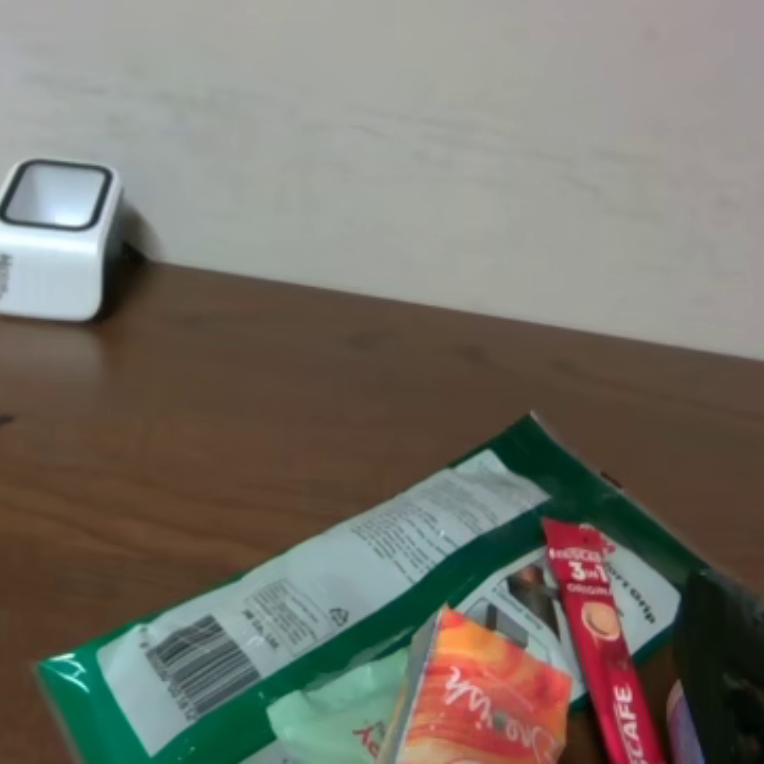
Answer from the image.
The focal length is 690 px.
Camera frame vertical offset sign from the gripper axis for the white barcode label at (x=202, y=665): Down
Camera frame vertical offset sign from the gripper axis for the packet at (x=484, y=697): Down
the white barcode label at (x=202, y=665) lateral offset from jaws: Left 5 centimetres
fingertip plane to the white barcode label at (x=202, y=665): 12 centimetres
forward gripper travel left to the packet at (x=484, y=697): 8 centimetres
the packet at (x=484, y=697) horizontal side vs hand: Right
